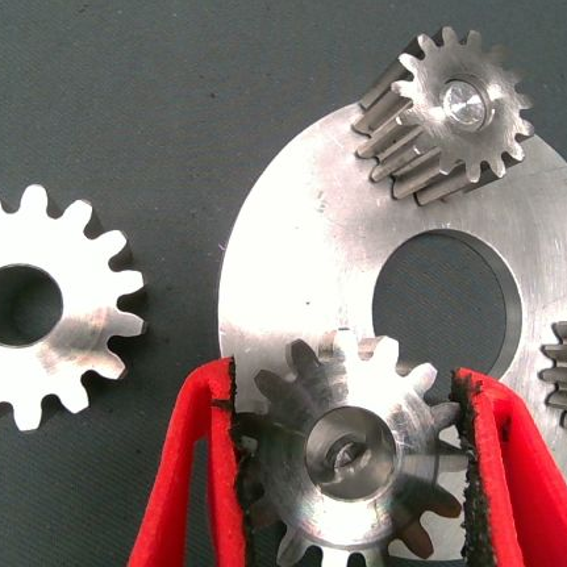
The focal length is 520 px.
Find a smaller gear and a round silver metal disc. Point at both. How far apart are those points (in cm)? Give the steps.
Smaller gear: pixel (446, 129), depth ≈ 13.2 cm
Round silver metal disc: pixel (317, 230), depth ≈ 14.6 cm
Offset across the image ≈ 4.1 cm
Depth offset = 14.6 − 13.2 = 1.4 cm
Distance = √(offset across the image² + depth offset²) = √(4.1² + 1.4²) = 4.3 cm
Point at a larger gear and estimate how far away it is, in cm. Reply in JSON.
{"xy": [5, 244], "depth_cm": 10.6}
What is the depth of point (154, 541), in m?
0.065
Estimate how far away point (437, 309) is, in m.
0.163
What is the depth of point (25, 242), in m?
0.108
